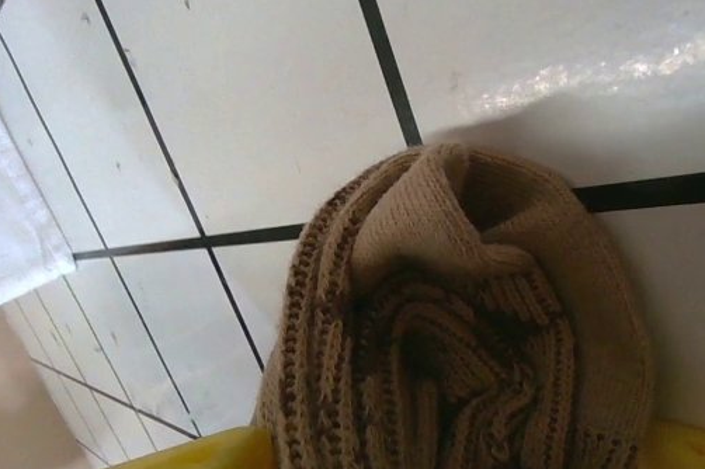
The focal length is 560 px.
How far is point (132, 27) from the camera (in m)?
0.147
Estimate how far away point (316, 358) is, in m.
0.082
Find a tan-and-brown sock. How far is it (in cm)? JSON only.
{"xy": [457, 385], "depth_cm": 8.8}
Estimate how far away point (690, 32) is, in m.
0.064
